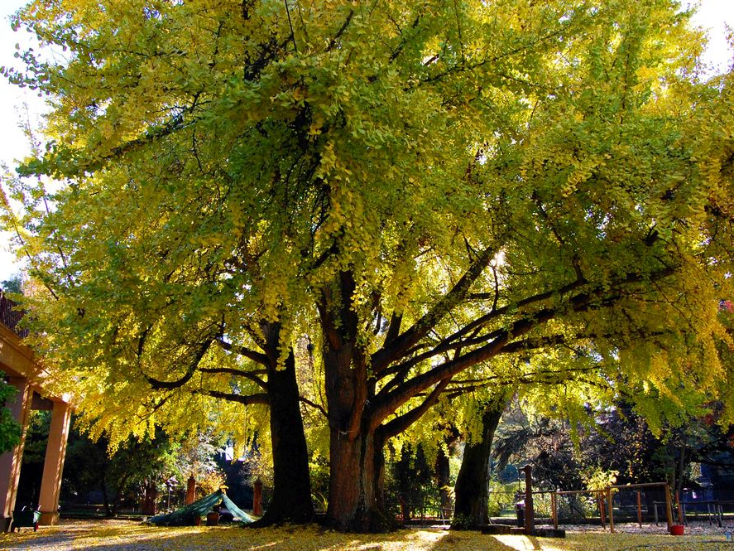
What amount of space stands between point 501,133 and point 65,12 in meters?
5.16

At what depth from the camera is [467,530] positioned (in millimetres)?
13712

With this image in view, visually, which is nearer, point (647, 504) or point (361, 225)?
point (361, 225)

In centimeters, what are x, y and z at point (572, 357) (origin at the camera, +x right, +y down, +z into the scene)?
(422, 169, 1196)

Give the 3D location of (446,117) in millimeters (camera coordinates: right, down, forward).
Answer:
(697, -1386, 5107)

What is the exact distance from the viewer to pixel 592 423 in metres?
12.1

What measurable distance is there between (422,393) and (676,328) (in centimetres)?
645

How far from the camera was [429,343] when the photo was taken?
438 inches

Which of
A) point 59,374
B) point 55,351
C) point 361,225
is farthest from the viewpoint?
point 59,374

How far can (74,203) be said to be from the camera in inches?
266

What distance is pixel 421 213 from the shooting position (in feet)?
19.0

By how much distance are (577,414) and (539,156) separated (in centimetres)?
782

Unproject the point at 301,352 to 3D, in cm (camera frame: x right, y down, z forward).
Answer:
(-179, 211, 1602)

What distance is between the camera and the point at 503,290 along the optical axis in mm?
9355

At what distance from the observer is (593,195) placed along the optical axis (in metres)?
6.42

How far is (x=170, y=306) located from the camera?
6.74 meters

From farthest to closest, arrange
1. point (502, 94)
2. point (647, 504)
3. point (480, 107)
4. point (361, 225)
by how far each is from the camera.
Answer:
point (647, 504)
point (502, 94)
point (480, 107)
point (361, 225)

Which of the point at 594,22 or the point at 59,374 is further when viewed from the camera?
the point at 59,374

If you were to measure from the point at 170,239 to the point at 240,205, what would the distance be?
4.68 ft

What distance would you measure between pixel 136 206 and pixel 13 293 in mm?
7879

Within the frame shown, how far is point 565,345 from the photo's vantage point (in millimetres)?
9720

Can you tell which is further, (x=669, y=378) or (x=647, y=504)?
(x=647, y=504)

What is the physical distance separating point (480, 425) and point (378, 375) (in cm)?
368
